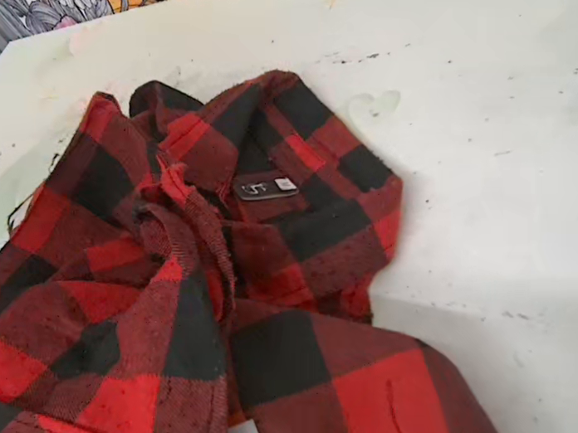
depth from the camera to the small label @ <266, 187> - 0.339 m
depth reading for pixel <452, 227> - 0.286 m
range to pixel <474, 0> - 0.372 m
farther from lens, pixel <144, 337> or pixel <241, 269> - Pixel <241, 269>
